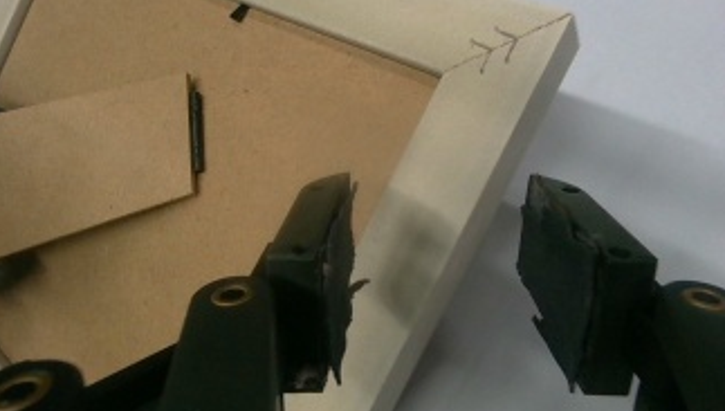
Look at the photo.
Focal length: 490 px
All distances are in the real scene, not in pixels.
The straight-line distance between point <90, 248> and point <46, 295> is 3.3 cm.
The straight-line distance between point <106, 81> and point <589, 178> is 19.6 cm.
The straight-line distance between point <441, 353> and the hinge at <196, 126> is 11.8 cm.
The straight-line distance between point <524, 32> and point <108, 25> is 17.8 cm.
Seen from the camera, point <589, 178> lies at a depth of 17.1 cm.
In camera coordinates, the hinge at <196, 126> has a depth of 18.1 cm.
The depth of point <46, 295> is 21.3 cm.
